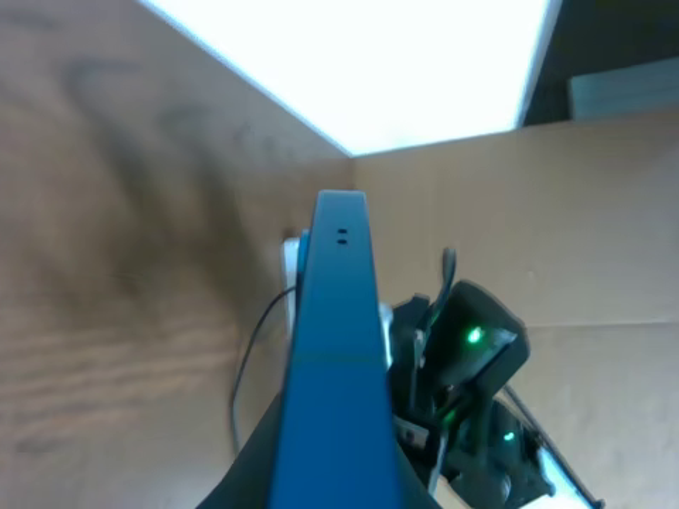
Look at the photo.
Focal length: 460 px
lens-to-point at <273, 132> distance:
67 centimetres
depth to the point at <228, 171>:
53 centimetres
the point at <623, 290> to the point at <273, 132> straight line:
73 centimetres
the point at <549, 28> depth (from camera):
56 centimetres
more distant: the point at <140, 444> or the point at <580, 269>:
The point at <580, 269>
the point at <623, 290> z distance from camera:
90 centimetres
depth at the point at <321, 143>:
88 centimetres
